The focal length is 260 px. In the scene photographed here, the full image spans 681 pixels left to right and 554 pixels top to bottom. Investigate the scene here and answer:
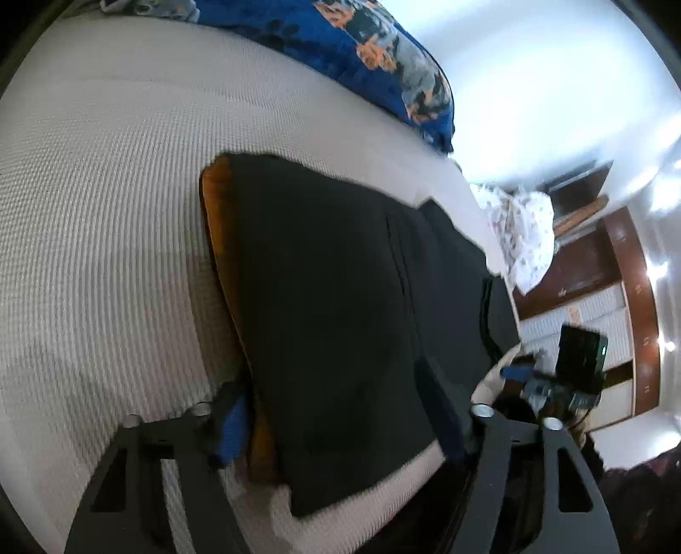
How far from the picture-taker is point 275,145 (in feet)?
0.572

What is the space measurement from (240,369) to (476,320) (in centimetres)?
30.6

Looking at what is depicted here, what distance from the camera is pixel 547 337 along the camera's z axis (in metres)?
2.293

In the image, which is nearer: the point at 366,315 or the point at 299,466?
the point at 299,466

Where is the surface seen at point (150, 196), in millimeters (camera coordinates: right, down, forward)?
(-96, -46, 100)

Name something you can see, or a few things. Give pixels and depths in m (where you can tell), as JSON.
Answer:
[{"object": "white wall", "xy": [553, 85]}, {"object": "crumpled floral cloth", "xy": [528, 230], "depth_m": 0.997}]

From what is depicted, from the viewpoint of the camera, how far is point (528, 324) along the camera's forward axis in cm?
249.6

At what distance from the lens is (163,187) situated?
10.6 cm

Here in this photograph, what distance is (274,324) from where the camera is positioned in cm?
10.7

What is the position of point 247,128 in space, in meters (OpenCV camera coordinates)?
(-0.070, -0.119, 0.159)

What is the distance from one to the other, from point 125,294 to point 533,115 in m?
1.135

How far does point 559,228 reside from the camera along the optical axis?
5.693ft

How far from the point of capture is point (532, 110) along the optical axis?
575 millimetres

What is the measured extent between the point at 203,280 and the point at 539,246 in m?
1.416

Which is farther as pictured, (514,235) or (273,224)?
(514,235)

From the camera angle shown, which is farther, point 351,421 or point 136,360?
point 351,421

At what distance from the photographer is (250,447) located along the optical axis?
0.094m

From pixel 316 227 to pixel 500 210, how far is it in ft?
4.023
